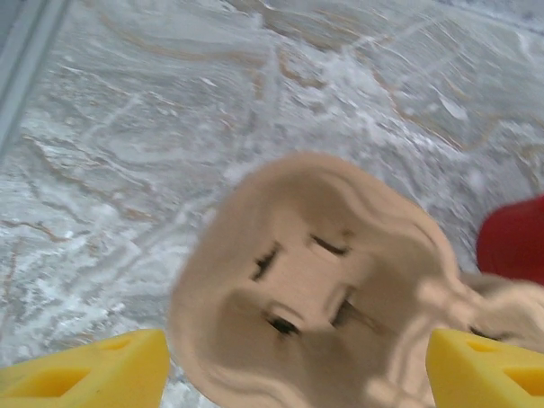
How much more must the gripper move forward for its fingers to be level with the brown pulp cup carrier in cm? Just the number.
8.1
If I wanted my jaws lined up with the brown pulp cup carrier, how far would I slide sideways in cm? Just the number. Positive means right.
0.9
